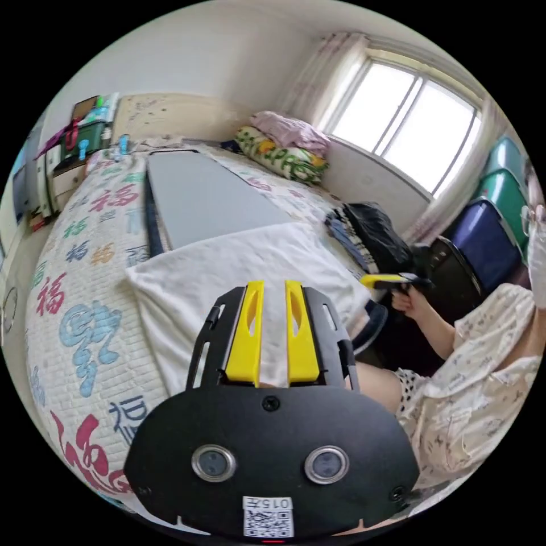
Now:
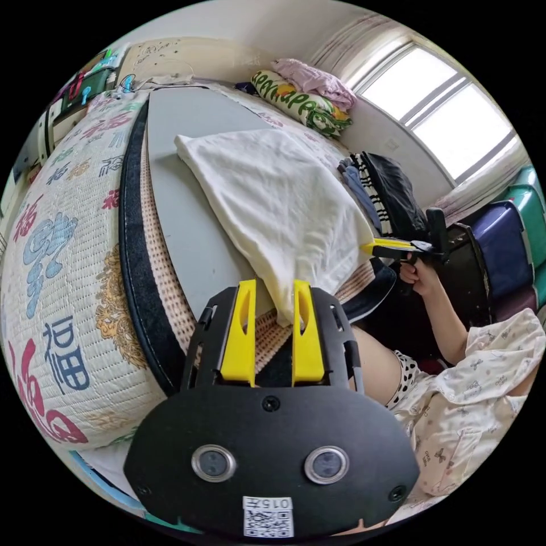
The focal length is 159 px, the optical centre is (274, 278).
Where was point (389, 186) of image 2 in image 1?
[371, 230]
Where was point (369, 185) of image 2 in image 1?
[354, 235]
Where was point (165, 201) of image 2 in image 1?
[204, 298]
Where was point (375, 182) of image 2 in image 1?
[358, 232]
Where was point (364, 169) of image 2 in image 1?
[347, 221]
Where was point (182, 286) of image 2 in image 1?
hidden
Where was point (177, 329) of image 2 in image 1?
hidden
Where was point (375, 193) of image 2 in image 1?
[359, 240]
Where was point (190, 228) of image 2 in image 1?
hidden
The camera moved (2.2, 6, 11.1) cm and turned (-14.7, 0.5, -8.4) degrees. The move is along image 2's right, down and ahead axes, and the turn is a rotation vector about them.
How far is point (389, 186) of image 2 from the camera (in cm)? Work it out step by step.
Same point in image 1: (371, 230)
Lens distortion: too large to triangulate
Estimated depth ~ 50.7 cm
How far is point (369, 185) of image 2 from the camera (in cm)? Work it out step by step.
Same point in image 1: (354, 235)
Lens distortion: too large to triangulate
Estimated depth ~ 53.2 cm
